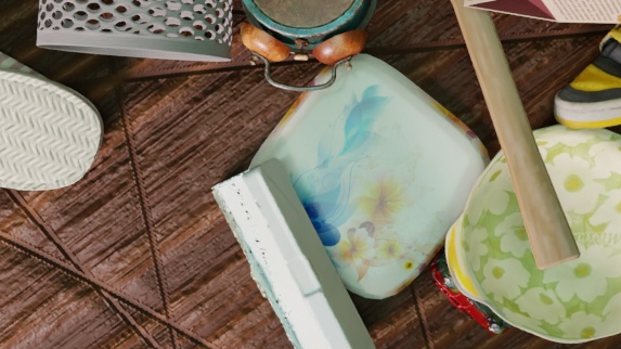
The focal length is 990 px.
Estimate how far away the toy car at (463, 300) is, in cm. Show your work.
Edge pixels: (434, 260), (498, 334)
Real size: about 8.8 cm
Apparent size = sqrt((498 - 434)^2 + (334 - 260)^2) = 98 px
Distance = focal length * real size / apparent size = 990 * 8.8 / 98 = 88.9 cm
